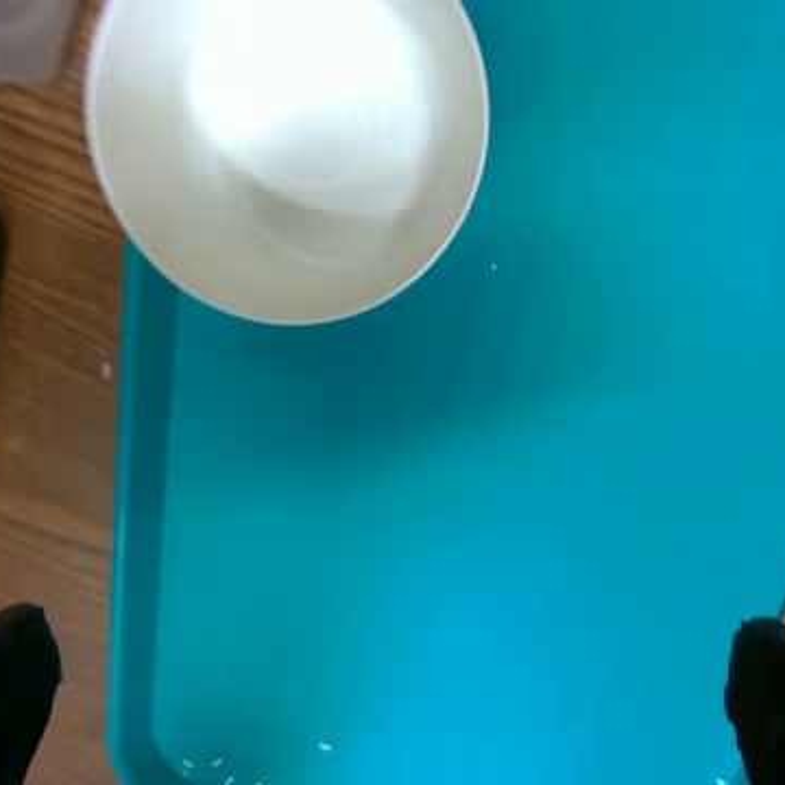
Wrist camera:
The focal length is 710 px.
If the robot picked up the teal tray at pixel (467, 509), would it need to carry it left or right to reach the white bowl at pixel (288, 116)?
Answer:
left
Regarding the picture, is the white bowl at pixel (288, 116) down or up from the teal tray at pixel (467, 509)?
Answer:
up
